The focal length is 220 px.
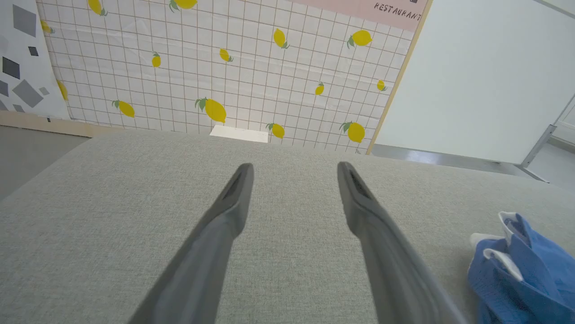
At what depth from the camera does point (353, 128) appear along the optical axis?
0.910m

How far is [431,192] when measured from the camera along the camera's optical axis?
1.112 ft

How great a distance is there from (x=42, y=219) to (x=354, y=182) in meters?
0.291

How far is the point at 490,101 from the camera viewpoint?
1.070 m

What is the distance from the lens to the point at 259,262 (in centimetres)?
19.6

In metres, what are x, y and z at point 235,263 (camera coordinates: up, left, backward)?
(-0.097, 0.044, -0.192)

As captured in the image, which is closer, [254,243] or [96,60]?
[254,243]

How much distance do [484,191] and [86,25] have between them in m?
1.136

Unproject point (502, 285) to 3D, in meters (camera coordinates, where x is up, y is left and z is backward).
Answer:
(-0.109, -0.177, -0.167)

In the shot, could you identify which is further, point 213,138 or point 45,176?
point 213,138

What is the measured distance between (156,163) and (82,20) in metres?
0.726

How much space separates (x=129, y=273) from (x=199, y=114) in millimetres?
751

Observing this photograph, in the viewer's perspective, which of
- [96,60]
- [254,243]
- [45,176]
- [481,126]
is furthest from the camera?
[481,126]

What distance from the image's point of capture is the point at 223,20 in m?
0.690

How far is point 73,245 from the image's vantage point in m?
0.183

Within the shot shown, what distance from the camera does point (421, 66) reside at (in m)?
0.964

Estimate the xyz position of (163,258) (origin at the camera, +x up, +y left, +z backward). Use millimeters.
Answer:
(-91, 105, -186)

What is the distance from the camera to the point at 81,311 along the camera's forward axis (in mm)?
143

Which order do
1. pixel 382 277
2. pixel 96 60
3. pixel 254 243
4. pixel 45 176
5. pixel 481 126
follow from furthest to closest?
1. pixel 481 126
2. pixel 96 60
3. pixel 45 176
4. pixel 254 243
5. pixel 382 277

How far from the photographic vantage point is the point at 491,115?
3.642 ft

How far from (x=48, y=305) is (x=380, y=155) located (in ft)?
4.139

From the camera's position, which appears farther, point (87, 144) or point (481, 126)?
point (481, 126)

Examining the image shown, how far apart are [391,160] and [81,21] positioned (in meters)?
0.981
